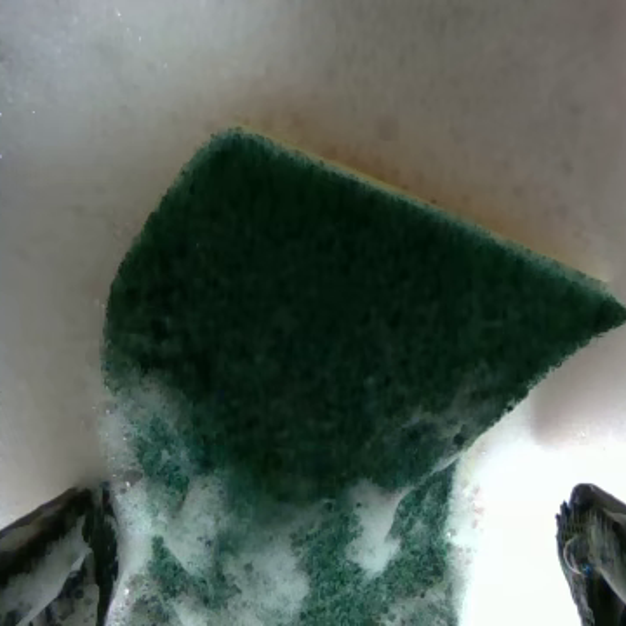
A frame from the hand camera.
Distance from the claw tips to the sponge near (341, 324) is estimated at 3.4 centimetres.
